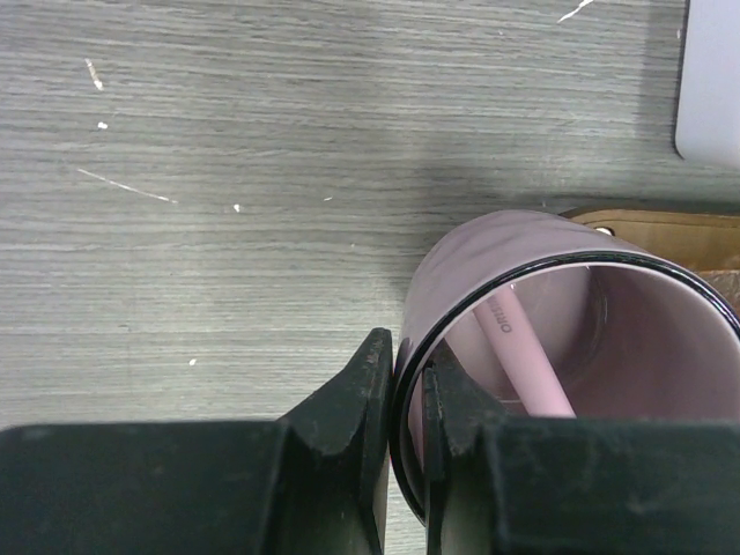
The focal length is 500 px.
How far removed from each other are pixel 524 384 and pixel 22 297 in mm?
201

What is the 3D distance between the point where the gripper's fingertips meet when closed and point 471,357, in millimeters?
34

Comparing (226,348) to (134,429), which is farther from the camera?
(226,348)

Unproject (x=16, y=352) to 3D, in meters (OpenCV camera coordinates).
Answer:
(-0.148, 0.032, 0.222)

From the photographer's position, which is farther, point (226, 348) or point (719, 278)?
point (226, 348)

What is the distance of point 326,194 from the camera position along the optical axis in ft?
0.677

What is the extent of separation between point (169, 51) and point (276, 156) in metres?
0.052

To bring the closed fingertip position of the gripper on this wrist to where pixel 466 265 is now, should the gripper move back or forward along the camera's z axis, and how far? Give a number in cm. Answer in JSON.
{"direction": "back", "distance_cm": 1.8}

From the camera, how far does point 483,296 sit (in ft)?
0.347

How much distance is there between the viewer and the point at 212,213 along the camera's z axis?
0.207 metres

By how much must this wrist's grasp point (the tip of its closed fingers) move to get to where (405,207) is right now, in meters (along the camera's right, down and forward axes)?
(0.005, -0.048, 0.060)

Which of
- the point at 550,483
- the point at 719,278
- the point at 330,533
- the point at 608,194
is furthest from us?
the point at 608,194

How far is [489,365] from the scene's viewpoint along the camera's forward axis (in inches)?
6.64

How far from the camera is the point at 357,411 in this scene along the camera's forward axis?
0.085 m

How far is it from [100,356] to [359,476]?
189 millimetres

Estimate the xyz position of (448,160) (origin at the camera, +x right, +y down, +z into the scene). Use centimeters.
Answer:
(3.2, -4.8, 20.4)

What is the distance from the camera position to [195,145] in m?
0.198

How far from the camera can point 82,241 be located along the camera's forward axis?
0.208 meters

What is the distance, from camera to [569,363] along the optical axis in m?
0.183

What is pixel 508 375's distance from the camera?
0.154 metres

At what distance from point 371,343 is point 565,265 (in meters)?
0.050

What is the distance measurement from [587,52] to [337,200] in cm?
11.7

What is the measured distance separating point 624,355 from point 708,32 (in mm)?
127

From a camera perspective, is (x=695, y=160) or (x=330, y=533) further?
(x=695, y=160)

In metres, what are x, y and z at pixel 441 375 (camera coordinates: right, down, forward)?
(0.015, 0.020, 0.101)

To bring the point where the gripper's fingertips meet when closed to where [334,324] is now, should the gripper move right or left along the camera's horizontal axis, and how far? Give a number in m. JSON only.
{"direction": "left", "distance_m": 0.026}

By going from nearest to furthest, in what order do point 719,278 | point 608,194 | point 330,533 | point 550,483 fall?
1. point 550,483
2. point 330,533
3. point 719,278
4. point 608,194
